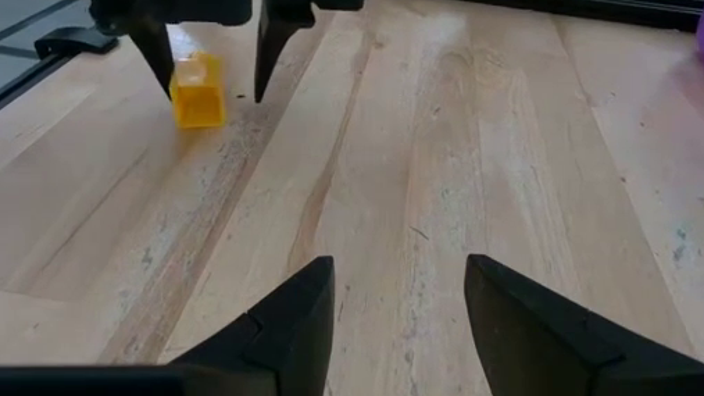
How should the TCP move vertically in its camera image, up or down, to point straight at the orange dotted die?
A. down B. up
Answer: B
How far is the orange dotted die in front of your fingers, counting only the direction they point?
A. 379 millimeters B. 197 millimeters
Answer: B
